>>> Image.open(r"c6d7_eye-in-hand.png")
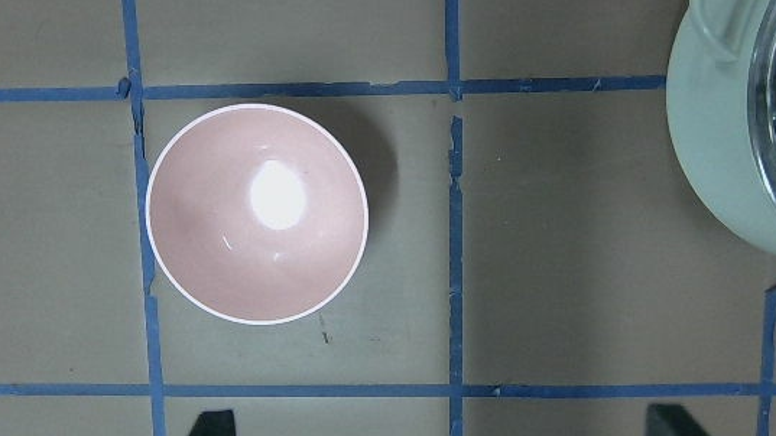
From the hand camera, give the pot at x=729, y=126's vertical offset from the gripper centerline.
0.068 m up
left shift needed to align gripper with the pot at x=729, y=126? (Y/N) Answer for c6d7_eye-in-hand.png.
N
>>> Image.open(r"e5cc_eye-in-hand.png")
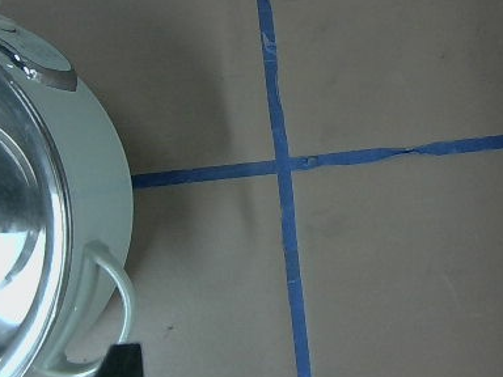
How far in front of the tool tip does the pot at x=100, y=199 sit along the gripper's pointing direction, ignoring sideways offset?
0.191 m
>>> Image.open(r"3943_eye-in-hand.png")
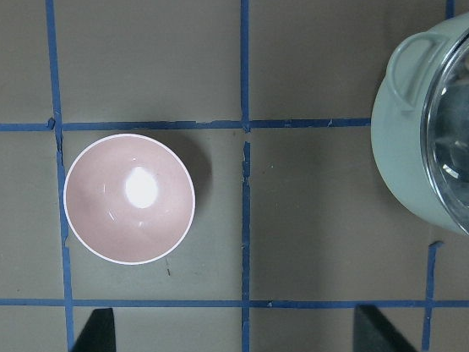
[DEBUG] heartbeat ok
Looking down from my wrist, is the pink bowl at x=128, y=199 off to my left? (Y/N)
Y
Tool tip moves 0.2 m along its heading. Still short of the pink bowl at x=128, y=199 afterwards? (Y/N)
Y
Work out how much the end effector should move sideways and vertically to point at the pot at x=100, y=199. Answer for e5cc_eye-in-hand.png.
0.116 m left / 0.003 m up
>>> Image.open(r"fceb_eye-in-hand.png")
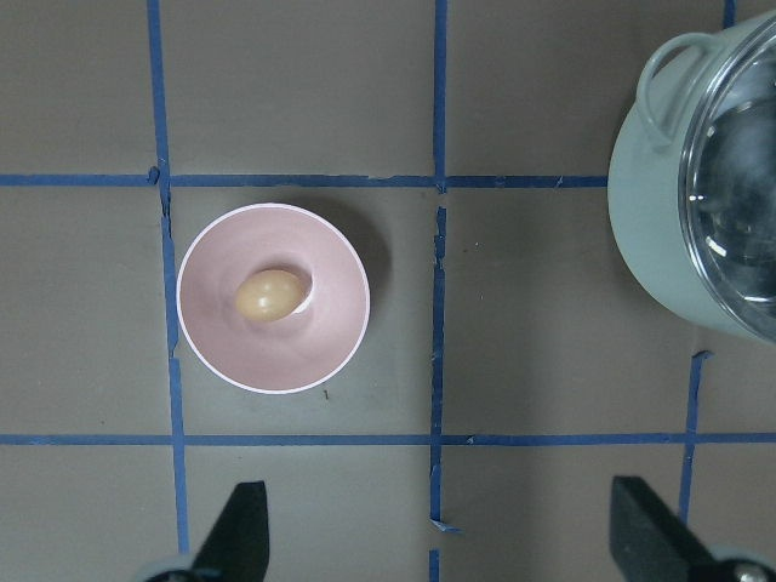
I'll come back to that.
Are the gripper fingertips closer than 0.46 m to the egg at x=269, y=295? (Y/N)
Y
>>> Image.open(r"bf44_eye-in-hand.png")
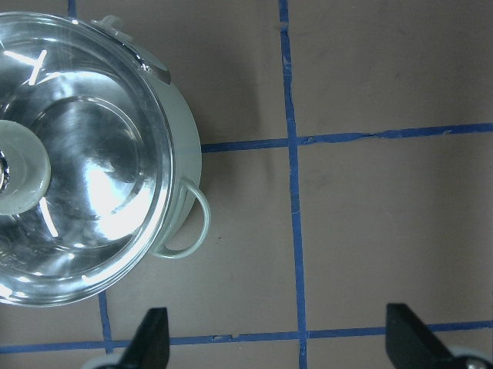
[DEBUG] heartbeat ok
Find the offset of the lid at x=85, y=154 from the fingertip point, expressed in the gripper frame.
0.184 m left / 0.071 m up / 0.224 m forward
